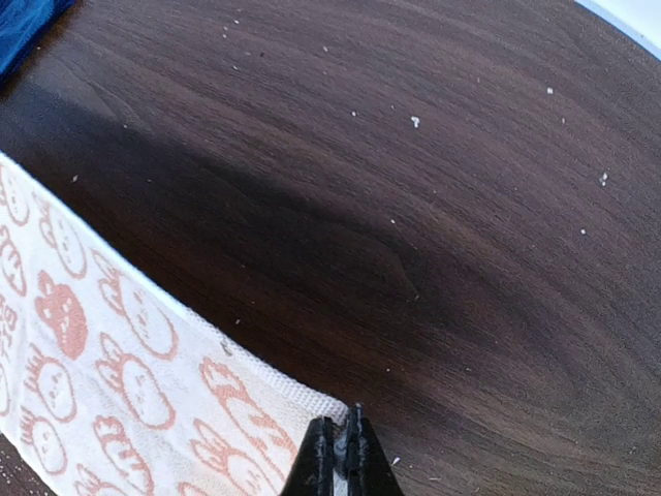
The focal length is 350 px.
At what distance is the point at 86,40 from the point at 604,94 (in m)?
0.397

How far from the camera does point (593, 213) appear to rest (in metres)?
0.152

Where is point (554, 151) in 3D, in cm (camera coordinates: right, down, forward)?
(11.7, -5.1, 15.8)

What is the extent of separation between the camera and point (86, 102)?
20.2 centimetres

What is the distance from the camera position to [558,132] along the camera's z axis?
0.159 m

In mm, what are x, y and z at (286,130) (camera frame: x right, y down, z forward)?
(-26, -61, 177)

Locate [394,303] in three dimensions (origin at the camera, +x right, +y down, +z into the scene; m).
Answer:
(0.027, 0.027, 0.160)

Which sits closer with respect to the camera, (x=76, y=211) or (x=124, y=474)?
(x=124, y=474)

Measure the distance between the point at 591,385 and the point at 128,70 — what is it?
1.159ft

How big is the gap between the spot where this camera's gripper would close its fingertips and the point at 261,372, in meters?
0.066

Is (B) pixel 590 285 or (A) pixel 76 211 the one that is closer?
(B) pixel 590 285

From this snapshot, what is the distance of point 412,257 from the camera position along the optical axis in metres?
0.162

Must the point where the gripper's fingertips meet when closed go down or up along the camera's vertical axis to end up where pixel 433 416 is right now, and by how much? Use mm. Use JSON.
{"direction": "down", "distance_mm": 28}

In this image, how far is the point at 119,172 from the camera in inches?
7.44

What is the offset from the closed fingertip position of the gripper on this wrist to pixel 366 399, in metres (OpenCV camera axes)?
(0.013, 0.019, 0.064)

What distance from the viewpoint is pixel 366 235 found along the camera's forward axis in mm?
166

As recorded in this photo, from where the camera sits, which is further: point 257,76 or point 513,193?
point 257,76

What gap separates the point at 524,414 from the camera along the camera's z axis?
145 mm

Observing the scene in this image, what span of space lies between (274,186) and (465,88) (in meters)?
0.116

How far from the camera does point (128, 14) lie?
210mm

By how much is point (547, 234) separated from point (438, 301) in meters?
0.067

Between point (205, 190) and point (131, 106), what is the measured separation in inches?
3.64

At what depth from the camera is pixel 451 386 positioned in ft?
0.500

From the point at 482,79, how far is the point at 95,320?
0.262m

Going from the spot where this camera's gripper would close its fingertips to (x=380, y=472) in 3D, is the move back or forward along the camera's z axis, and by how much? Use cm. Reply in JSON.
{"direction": "back", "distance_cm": 2.9}
